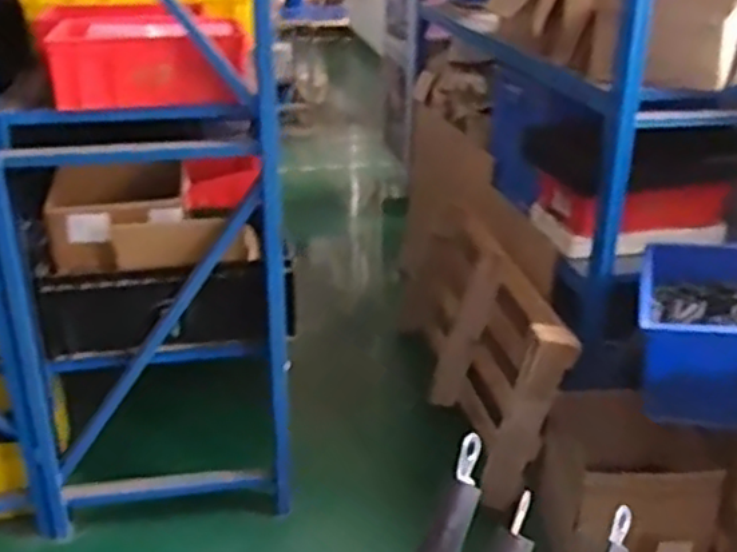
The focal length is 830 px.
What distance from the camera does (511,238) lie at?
2.499 meters

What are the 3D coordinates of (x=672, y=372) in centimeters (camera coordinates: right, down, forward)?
(62.4, 19.8, 172.2)

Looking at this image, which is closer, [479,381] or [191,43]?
[191,43]

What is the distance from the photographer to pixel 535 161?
88.90 inches

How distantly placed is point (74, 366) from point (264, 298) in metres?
0.463

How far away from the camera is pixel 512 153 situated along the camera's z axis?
2370 mm

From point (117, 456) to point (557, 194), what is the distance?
50.69 inches

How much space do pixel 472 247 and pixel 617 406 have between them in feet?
3.199

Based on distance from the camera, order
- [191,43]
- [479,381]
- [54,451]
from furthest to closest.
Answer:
[479,381] > [54,451] > [191,43]

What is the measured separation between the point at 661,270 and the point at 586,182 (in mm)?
289

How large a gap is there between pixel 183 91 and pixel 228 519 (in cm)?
106.0

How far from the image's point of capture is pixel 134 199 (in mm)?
1870

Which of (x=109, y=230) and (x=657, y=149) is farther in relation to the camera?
(x=657, y=149)

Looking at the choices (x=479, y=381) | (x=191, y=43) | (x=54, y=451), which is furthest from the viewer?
(x=479, y=381)

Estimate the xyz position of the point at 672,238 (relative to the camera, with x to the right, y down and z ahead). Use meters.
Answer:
(0.730, -0.090, 2.023)

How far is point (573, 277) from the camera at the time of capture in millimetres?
2054

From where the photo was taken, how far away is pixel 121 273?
1.829m

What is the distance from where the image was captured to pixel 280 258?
1.825 m

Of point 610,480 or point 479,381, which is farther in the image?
point 479,381

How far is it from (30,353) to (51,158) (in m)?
0.454

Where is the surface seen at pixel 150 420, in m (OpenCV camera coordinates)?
(-0.522, 0.346, 1.959)

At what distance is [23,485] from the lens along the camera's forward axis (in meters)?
1.963

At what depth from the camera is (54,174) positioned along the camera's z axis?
183.5 cm
